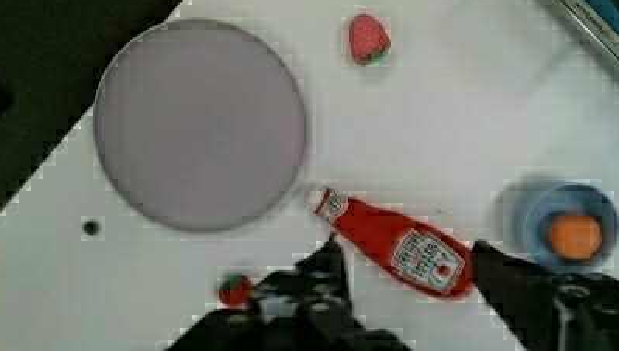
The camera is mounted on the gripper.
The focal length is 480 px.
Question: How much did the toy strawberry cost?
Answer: I can't tell the strawberry's price from the photo.

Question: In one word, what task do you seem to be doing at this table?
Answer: Sorting

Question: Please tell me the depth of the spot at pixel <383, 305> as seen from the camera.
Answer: Roughly 59.8 centimeters.

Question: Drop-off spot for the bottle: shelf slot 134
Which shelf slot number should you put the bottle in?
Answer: Slot 134

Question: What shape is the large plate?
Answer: Round

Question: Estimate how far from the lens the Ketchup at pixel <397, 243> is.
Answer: 55.1 centimeters or so.

